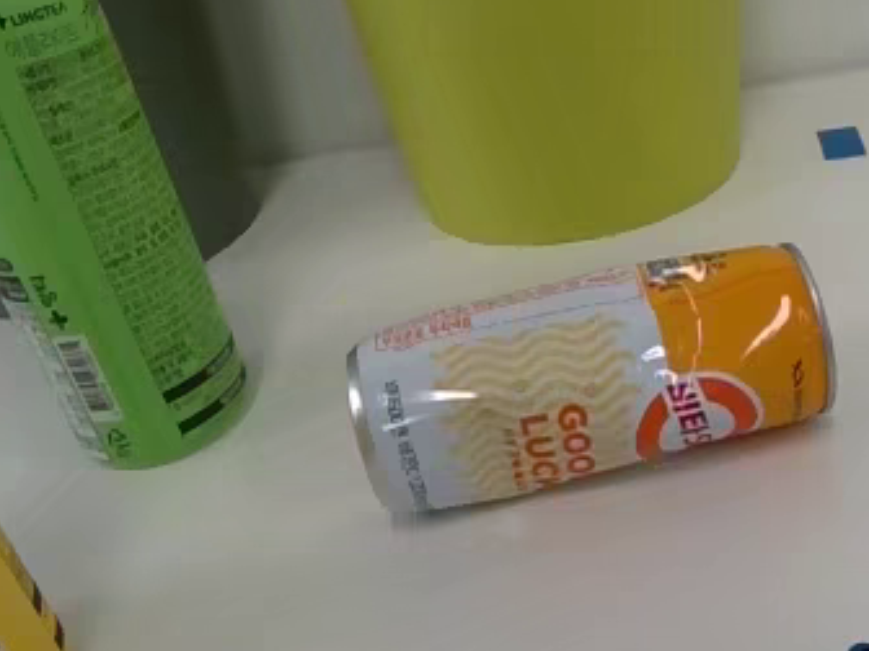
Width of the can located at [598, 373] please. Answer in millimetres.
56 millimetres
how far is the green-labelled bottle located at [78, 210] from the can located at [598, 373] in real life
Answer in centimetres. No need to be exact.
16 centimetres
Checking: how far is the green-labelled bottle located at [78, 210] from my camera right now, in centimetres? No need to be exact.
30 centimetres
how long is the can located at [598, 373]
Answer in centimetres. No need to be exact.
13 centimetres
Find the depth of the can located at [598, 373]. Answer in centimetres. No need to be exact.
28 centimetres
